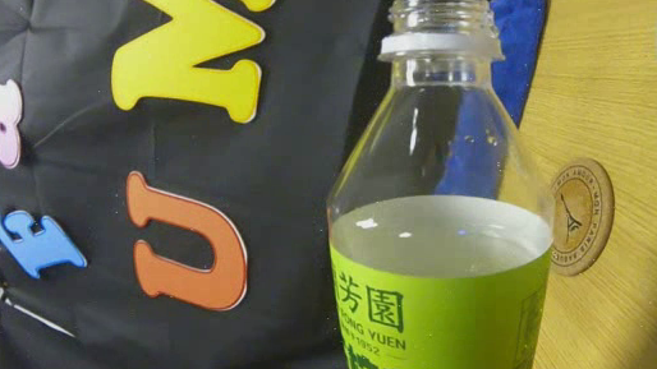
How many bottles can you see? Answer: There is one bottle.
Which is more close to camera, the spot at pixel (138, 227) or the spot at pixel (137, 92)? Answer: spot at pixel (137, 92)
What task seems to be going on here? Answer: It isn't clear from this photo, though the camera is close to an uncapped bottle, so the task may involve handling it.
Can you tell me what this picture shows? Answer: An open clear plastic bottle with a green label stands near a round brown disc on a yellowish wooden surface, beside black fabric with colourful letters on it.
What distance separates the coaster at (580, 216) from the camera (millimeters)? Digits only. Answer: 250
